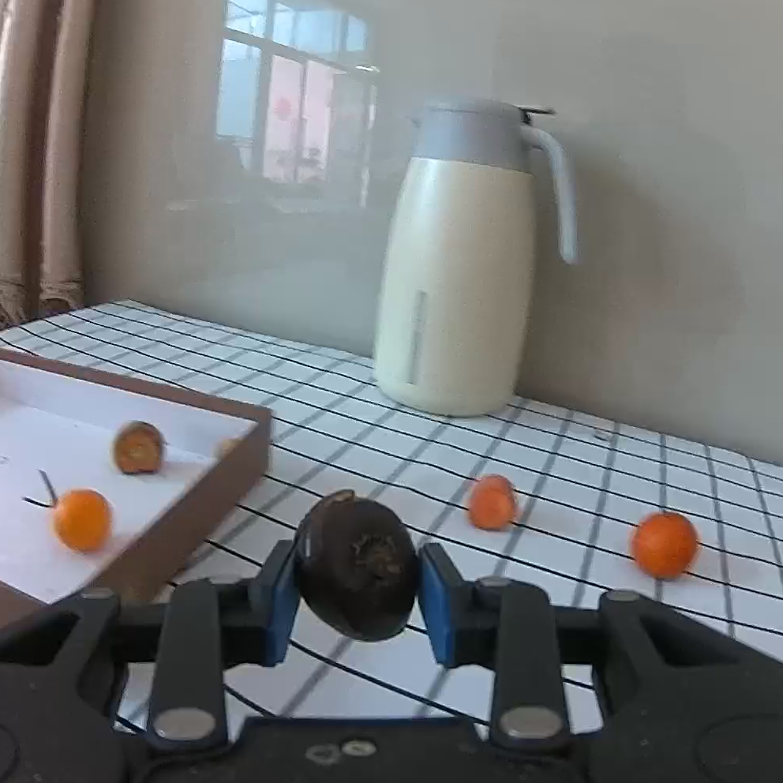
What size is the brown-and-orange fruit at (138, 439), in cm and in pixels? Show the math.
Physical size ≈ 3.5 cm
Edges: (138, 421), (138, 474)
Apparent size = 474 − 421 = 53 px
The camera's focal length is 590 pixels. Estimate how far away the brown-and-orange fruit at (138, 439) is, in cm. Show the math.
Distance from the camera = focal length × physical size / apparent size = 590 × 3.5 / 53 = 39.0 cm
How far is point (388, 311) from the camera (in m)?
0.521
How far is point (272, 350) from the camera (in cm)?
64.1
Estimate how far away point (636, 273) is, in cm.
51.6
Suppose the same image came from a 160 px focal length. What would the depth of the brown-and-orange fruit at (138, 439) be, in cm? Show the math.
Distance from the camera = focal length × physical size / apparent size = 160 × 3.5 / 53 = 10.6 cm
